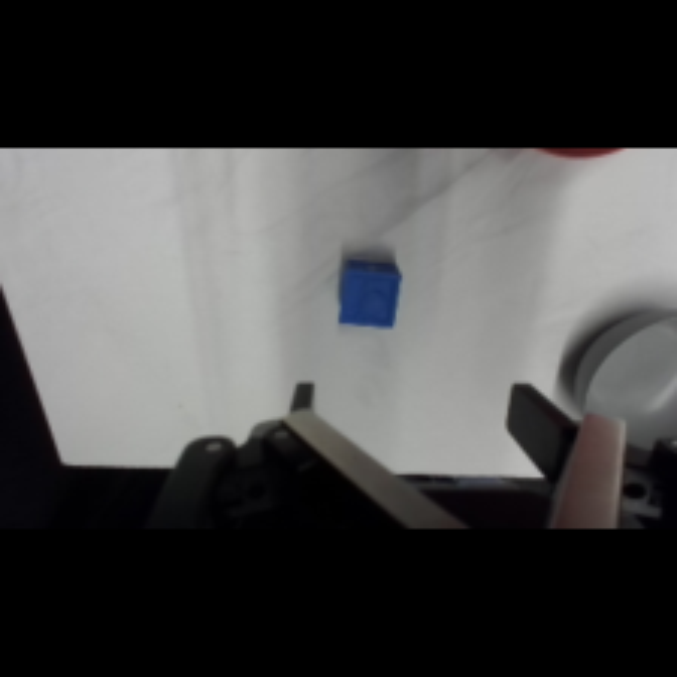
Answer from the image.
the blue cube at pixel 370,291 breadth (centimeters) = 5.4
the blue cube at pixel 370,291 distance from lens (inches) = 14.2
